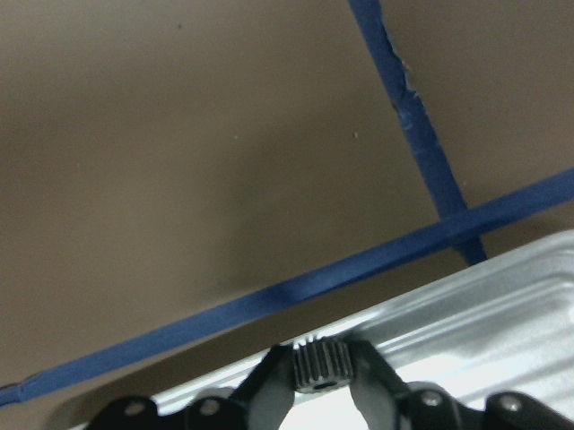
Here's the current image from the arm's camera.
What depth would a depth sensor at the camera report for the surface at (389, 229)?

156 millimeters

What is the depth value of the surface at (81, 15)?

179 millimeters

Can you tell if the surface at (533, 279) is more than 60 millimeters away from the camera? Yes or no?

yes

